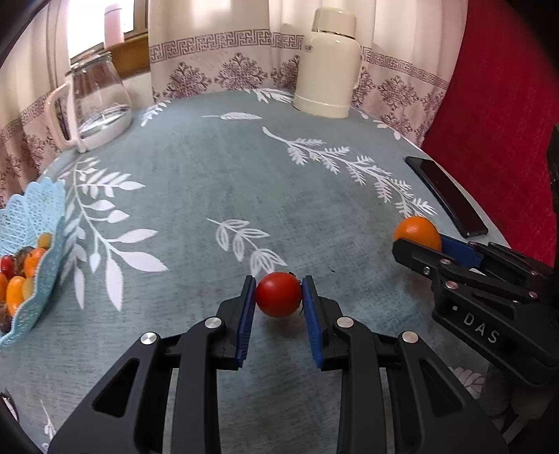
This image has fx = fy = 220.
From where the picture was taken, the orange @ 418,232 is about 12.9 centimeters away.
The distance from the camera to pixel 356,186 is 22.7 centimeters.
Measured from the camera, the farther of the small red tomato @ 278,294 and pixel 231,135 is pixel 231,135.
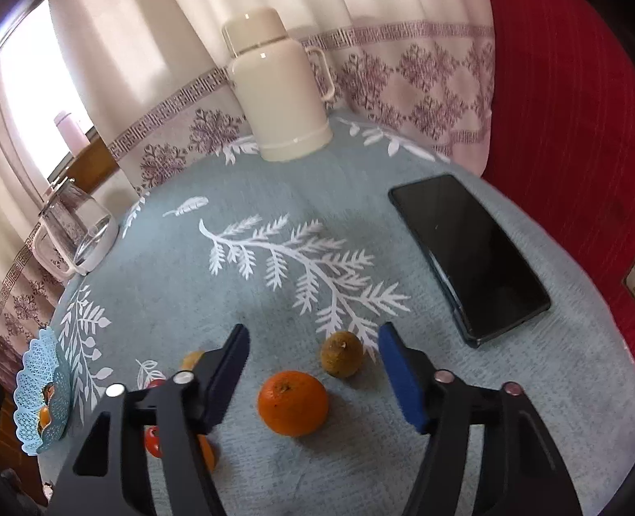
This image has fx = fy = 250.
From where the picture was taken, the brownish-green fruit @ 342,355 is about 13.2 centimeters away.
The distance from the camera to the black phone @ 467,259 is 16.1 centimeters.
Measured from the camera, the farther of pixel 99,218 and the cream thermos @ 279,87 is pixel 99,218.
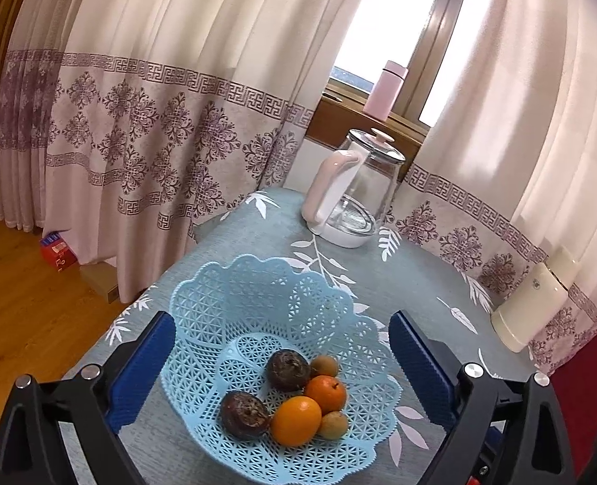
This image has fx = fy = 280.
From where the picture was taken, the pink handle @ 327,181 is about 39.6 centimeters away.
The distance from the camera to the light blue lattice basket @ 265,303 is 27.9 centimeters.
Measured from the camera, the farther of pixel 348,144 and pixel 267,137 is pixel 267,137.
